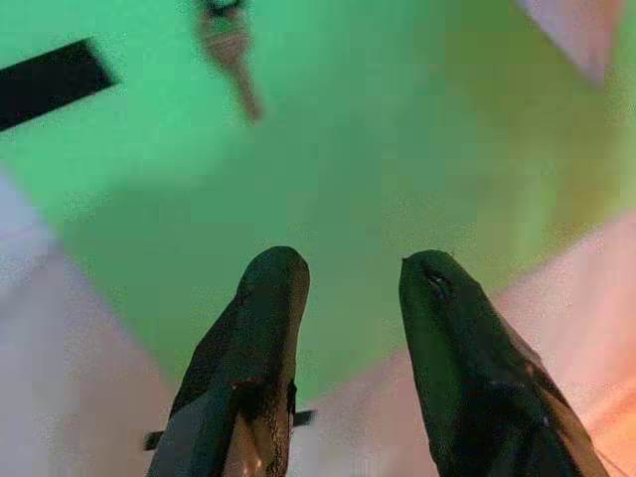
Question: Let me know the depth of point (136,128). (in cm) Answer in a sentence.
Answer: In camera coordinates, point (136,128) has a depth of 15.2 centimetres.

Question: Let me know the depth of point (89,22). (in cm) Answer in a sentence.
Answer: In camera coordinates, point (89,22) has a depth of 13.1 centimetres.

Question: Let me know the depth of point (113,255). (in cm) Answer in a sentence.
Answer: In camera coordinates, point (113,255) has a depth of 17.3 centimetres.

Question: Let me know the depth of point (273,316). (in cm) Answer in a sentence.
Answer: In camera coordinates, point (273,316) has a depth of 7.1 centimetres.

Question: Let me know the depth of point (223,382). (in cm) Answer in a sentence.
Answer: In camera coordinates, point (223,382) has a depth of 6.0 centimetres.

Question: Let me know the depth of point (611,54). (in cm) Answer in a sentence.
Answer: In camera coordinates, point (611,54) has a depth of 25.3 centimetres.

